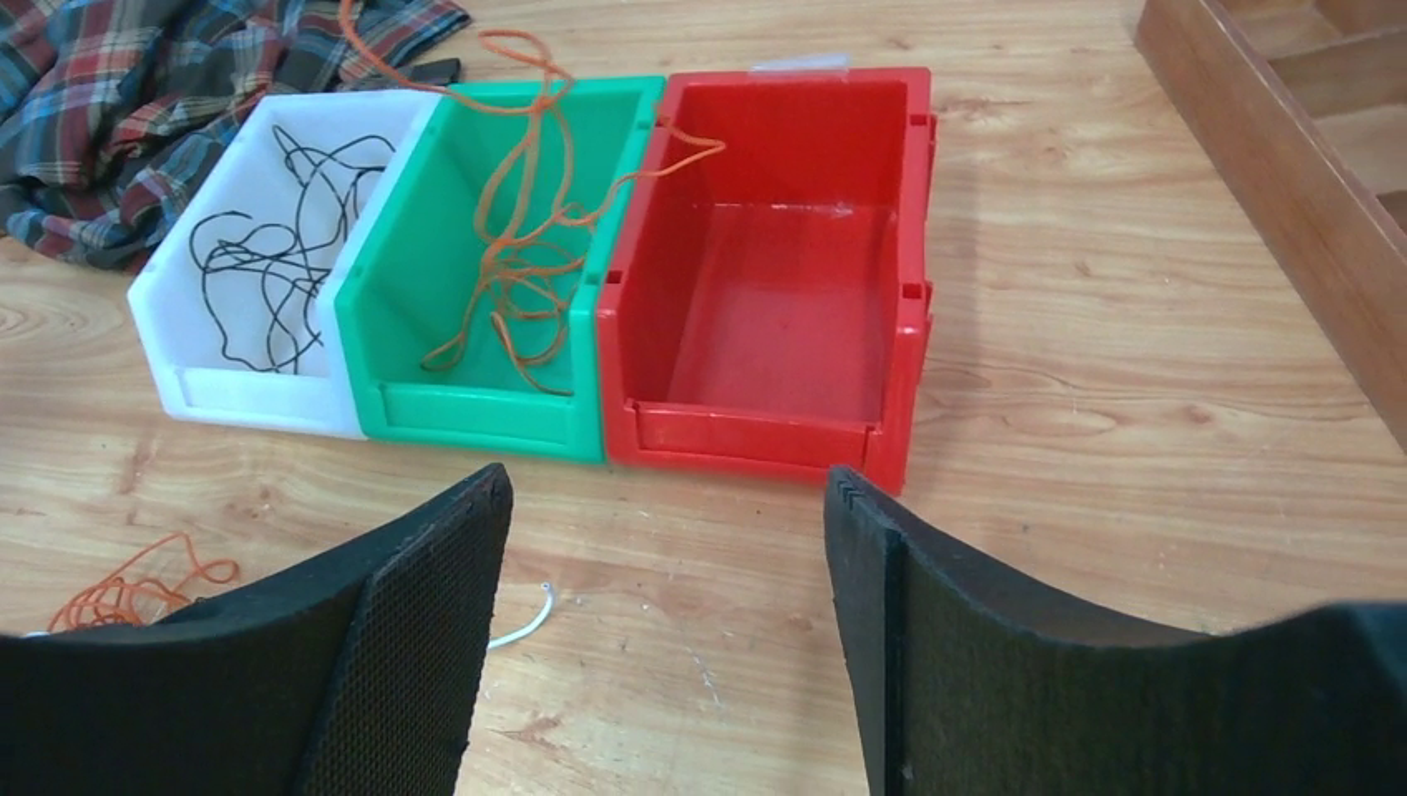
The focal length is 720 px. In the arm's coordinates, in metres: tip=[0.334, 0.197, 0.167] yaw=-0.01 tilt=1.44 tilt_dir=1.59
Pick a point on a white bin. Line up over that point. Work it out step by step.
White bin: at (251, 400)
Where the gripper would land: (762, 653)
Error right in the picture ≈ -0.238 m
Error up in the picture ≈ 0.117 m
Picture right, in the arm's axes = (cos(yaw), sin(yaw)) = (cos(-0.01), sin(-0.01)) = (1.000, -0.010)
Picture up, in the arm's axes = (-sin(yaw), cos(yaw)) = (0.010, 1.000)
Move = error right × picture right + error up × picture up = -0.238 × (1.000, -0.010) + 0.117 × (0.010, 1.000) = (-0.237, 0.119) m
Target = tip + move = (0.334, 0.197) + (-0.237, 0.119) = (0.097, 0.316) m
Distance to move = √((-0.237)² + 0.119²) = 0.265 m
Lined up before moving (within 0.02 m)? 0.265 ≥ 0.02, so no
